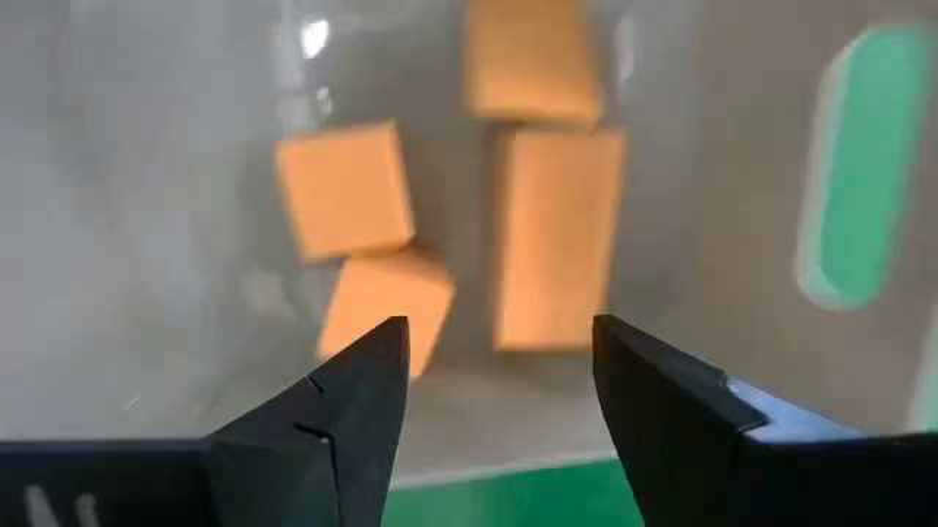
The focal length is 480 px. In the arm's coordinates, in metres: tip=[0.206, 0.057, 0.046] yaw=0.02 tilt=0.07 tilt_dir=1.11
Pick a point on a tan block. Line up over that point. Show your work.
Tan block: at (392, 284)
Going straight down, the gripper lands at: (494, 274)
Gap right in the image ≈ -0.029 m
Gap up in the image ≈ 0.010 m, after correcting for the viewing angle (in raw pixels, the point is below the landing spot)
Image right, in the arm's axes = (cos(yaw), sin(yaw)) = (cos(0.02), sin(0.02)) = (1.000, 0.020)
Image up, in the arm's axes = (-sin(yaw), cos(yaw)) = (-0.020, 1.000)
Move = gap right · image right + gap up · image up = -0.029 · (1.000, 0.020) + 0.010 · (-0.020, 1.000) = (-0.029, 0.009) m
New position = tip + move = (0.206, 0.057) + (-0.029, 0.009) = (0.177, 0.066) m
Length of the move = √((-0.029)² + 0.009²) = 0.030 m
Lined up already (within 0.02 m)? 0.030 ≥ 0.02, so no
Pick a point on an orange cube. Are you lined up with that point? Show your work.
Orange cube: at (532, 30)
Going straight down, the gripper lands at: (494, 274)
Gap right in the image ≈ 0.005 m
Gap up in the image ≈ 0.068 m
Image right, in the arm's axes = (cos(yaw), sin(yaw)) = (cos(0.02), sin(0.02)) = (1.000, 0.020)
Image up, in the arm's axes = (-sin(yaw), cos(yaw)) = (-0.020, 1.000)
Move = gap right · image right + gap up · image up = 0.005 · (1.000, 0.020) + 0.068 · (-0.020, 1.000) = (0.004, 0.068) m
New position = tip + move = (0.206, 0.057) + (0.004, 0.068) = (0.210, 0.125) m
Length of the move = √(0.004² + 0.068²) = 0.068 m
Lined up (within 0.02 m)? 0.068 ≥ 0.02, so no
